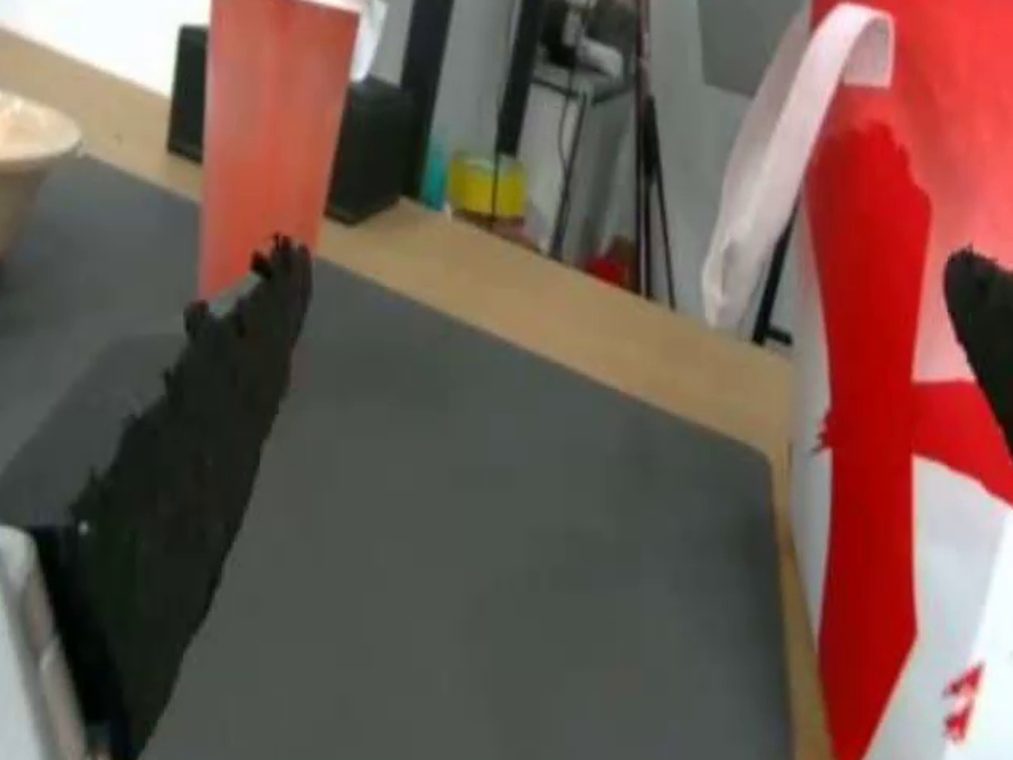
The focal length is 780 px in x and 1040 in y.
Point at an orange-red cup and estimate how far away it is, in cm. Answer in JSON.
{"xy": [281, 8], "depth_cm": 39.2}
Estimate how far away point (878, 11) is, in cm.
26.2
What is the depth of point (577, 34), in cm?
213.6
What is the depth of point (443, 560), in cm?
42.2
